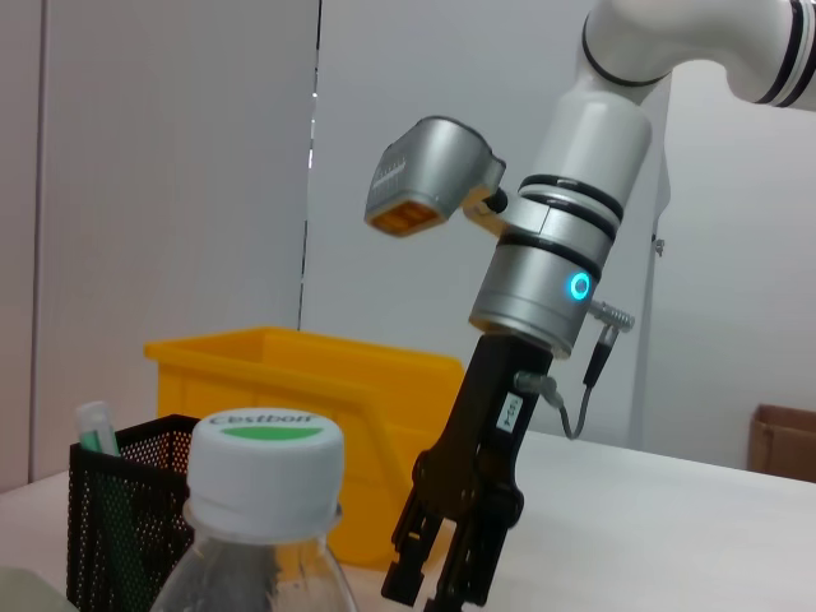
[request] Need depth of the pen holder at (129, 532) from the camera. (Unit: mm) Digits only.
[reply] 342
[request] What's the bottle cap at (264, 471)'s width in mm? Digits only.
[reply] 31
[request] Say which is nearer to the lens: the bottle cap at (264, 471) or the brown box at (783, 432).
[reply] bottle cap
